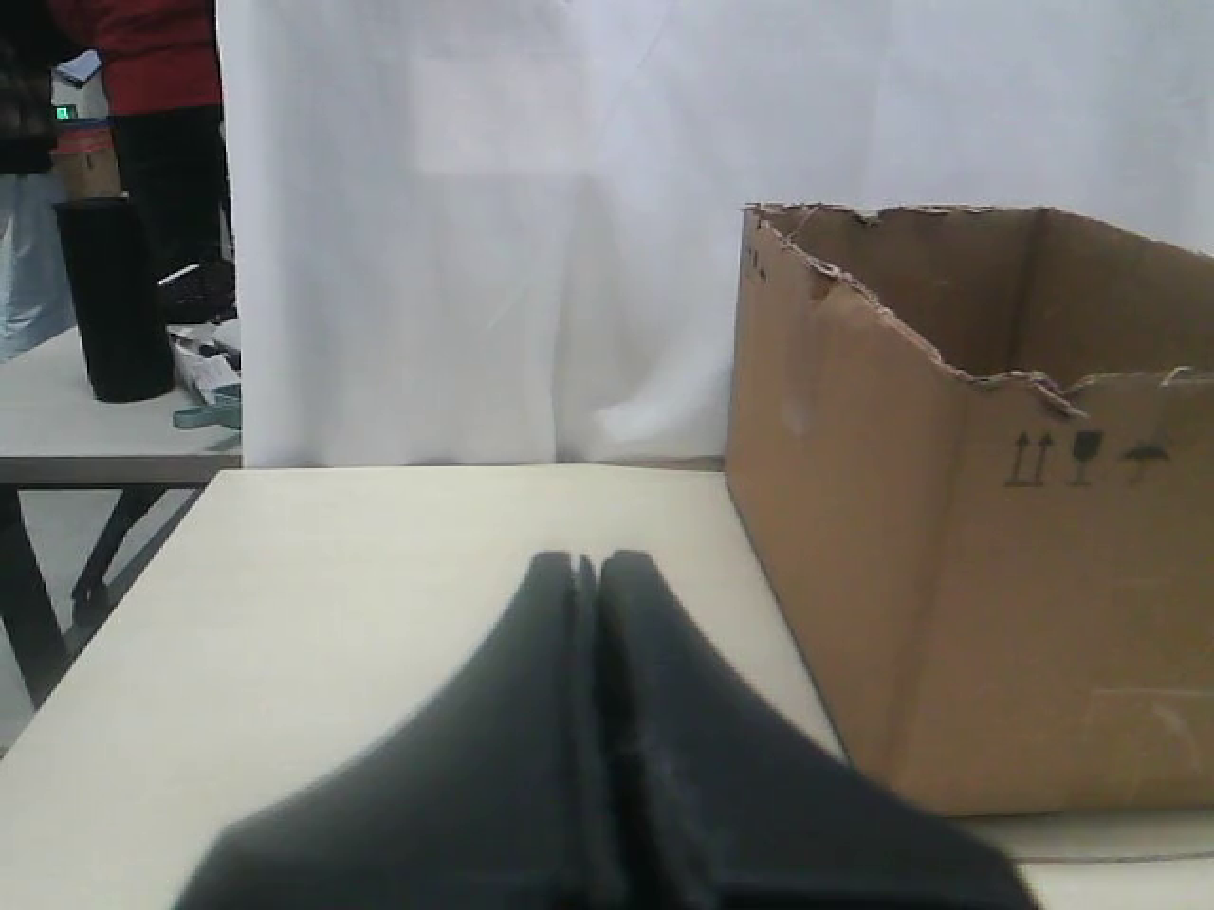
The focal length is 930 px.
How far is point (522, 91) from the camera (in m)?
0.605
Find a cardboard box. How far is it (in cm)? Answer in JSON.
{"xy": [972, 465], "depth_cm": 31.3}
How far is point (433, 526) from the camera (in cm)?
62.4
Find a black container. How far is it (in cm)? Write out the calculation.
Pixel: (124, 340)
Endpoints: (95, 200), (137, 401)
Size in pixels = √((137 - 95)² + (401 - 200)²) = 205 px
Physical size ≈ 18.3 cm
Distance = focal length · physical size / size in pixels = 930 · 18.3 / 205 = 83.0 cm
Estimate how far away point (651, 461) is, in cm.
71.5
